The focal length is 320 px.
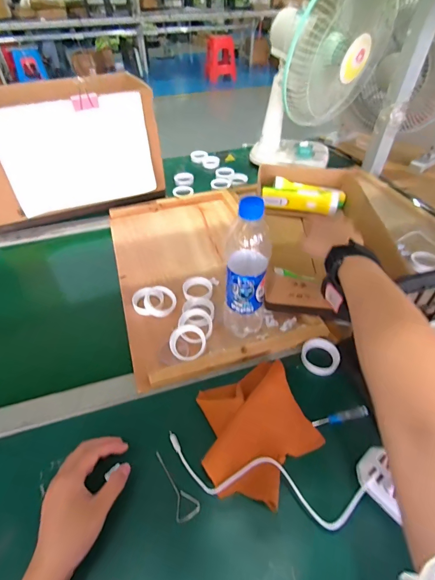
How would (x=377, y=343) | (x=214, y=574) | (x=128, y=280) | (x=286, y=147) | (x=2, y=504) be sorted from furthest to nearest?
(x=286, y=147) → (x=128, y=280) → (x=2, y=504) → (x=214, y=574) → (x=377, y=343)

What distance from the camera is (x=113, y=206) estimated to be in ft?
2.598

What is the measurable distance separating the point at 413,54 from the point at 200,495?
0.945 m

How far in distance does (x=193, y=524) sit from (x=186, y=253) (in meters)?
0.457

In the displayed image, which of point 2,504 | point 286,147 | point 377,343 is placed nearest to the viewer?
point 377,343

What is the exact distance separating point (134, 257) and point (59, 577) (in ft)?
1.615

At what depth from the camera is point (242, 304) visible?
468mm

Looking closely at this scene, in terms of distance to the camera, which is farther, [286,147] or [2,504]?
[286,147]

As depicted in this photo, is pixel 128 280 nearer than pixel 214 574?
No

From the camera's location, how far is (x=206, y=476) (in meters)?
0.391

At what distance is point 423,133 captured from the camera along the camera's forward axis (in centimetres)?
89.3

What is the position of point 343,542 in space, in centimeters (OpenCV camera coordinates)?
(12.8, 25.7, 34.6)

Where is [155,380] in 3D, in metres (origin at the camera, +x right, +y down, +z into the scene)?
(-0.088, 0.126, 0.461)

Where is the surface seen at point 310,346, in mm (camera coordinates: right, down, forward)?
(144, 86, 512)

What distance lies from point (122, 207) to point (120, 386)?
1.568 ft

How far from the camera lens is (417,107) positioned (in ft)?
2.831

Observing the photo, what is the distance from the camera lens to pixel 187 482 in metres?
0.389

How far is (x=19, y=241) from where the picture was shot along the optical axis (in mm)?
755

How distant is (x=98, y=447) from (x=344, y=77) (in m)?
0.903

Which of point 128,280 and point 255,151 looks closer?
point 128,280

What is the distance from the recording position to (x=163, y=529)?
1.188 ft

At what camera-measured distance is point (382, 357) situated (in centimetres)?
26.7

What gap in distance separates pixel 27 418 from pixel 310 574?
1.274 ft
